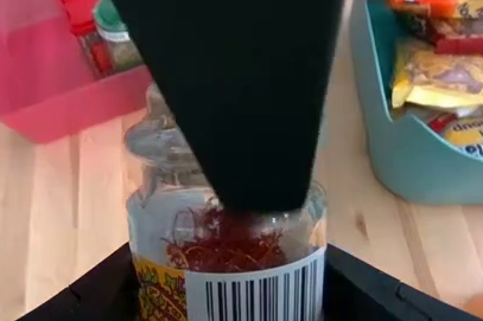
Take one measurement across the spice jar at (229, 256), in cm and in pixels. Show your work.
Physical size ≈ 3.7 cm
Edges: (135, 260), (324, 253)
Size in the image = √((324 - 135)² + (260 - 253)²) = 189 px
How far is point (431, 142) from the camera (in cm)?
25.2
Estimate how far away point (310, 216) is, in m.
0.070
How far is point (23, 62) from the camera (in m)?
0.440
